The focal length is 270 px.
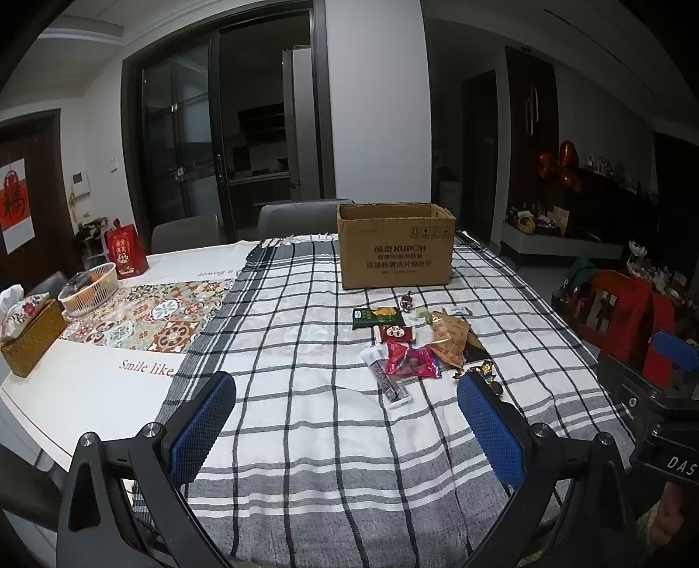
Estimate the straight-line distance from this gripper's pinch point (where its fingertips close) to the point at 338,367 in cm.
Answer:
25.1

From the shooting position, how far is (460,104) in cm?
273.9

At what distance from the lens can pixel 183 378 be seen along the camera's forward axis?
350 millimetres

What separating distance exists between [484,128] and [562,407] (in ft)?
10.737

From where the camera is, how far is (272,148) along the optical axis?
129.62 inches

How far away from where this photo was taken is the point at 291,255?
759 mm

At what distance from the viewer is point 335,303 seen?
0.520 meters

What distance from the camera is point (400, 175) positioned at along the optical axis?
1.490 metres

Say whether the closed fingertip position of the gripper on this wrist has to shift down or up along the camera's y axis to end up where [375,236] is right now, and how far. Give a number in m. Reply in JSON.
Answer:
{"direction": "up", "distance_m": 0.149}

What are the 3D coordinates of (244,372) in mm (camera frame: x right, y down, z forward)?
(-152, 111, 369)

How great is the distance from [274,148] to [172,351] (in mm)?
3695

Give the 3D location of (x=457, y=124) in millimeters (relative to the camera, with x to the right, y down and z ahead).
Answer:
(1531, -2383, 2927)

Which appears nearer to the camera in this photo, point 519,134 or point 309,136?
point 309,136

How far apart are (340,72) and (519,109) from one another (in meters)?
1.865

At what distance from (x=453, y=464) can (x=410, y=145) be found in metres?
1.605

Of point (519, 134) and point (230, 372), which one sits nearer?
point (230, 372)

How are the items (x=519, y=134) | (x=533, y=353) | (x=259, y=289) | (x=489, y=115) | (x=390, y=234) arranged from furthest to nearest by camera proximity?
1. (x=489, y=115)
2. (x=519, y=134)
3. (x=259, y=289)
4. (x=390, y=234)
5. (x=533, y=353)

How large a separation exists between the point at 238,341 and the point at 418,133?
1.520 meters

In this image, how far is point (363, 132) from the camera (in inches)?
53.15

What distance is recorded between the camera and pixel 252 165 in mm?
3434

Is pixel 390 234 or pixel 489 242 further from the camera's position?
pixel 489 242

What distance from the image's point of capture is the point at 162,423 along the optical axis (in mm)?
273

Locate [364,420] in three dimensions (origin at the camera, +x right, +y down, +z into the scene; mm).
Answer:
(21, 146, 293)

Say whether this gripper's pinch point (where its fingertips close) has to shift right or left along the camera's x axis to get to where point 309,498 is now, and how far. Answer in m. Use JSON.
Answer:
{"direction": "left", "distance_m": 0.037}

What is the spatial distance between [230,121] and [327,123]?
8.703 ft

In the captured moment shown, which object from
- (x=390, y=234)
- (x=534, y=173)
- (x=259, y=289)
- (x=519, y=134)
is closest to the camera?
(x=390, y=234)

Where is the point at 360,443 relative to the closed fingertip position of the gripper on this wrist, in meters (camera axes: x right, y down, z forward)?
(0.015, 0.127, 0.137)
